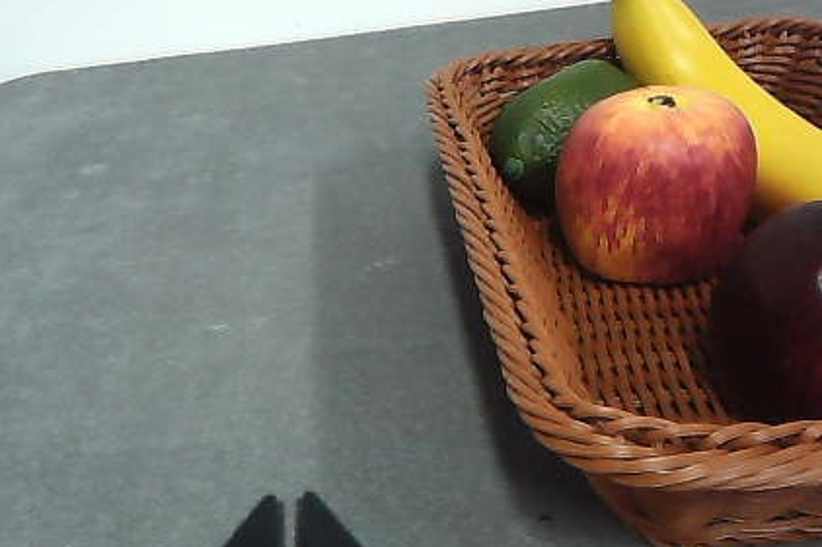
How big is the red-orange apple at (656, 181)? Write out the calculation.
True span ≈ 7.3 cm
Opposite edges: (656, 86), (656, 283)
Apparent span = 283 - 86 = 197 px
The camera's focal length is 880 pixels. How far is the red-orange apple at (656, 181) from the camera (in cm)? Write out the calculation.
Depth = focal length × true span / apparent span = 880 × 7.3 / 197 = 32.6 cm
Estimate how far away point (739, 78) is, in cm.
36.5
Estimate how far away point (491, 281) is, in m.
0.274
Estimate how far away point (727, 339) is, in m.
0.250
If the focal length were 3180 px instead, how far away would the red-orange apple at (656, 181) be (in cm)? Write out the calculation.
Depth = focal length × true span / apparent span = 3180 × 7.3 / 197 = 117.8 cm
